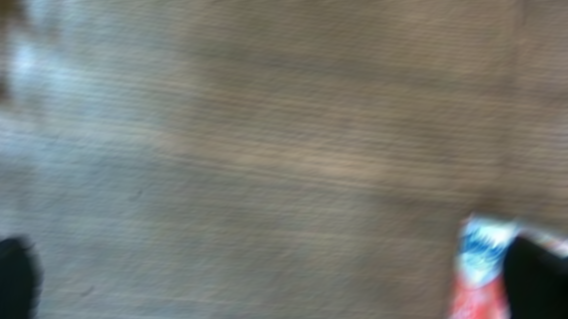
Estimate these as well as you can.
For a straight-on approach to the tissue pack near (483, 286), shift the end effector 80 millimetres to the right and 69 millimetres down.
